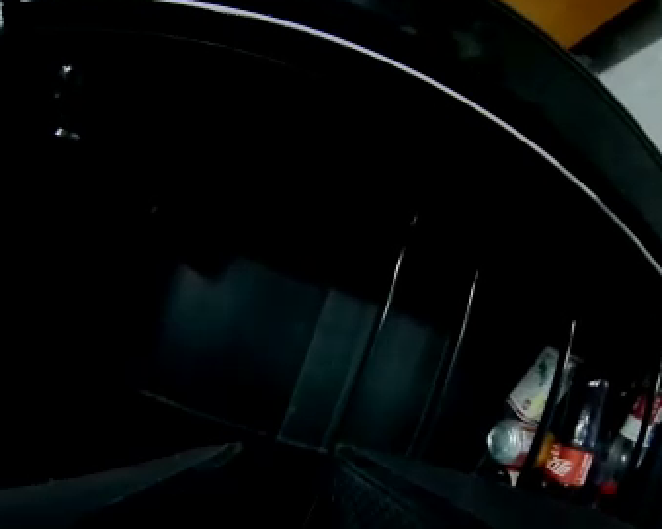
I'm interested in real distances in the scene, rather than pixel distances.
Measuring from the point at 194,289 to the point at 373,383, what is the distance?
303mm

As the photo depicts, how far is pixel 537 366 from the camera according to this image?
0.402 m

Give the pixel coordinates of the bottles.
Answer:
[563,434]

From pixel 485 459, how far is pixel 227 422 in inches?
15.50

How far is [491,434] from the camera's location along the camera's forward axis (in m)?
0.369

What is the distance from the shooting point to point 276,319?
1.357ft

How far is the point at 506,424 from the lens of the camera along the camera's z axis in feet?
1.200

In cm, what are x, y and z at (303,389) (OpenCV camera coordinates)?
(-3.7, 18.3, 40.6)

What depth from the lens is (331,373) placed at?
1.369 ft

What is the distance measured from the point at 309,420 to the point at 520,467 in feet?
1.050

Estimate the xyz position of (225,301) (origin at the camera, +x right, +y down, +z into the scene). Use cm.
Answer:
(-15.0, 5.2, 39.9)

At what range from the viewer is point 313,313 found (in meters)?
0.428

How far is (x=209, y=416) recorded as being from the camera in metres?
0.368

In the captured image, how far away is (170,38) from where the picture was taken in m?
0.139

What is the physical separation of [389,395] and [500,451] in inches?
7.20
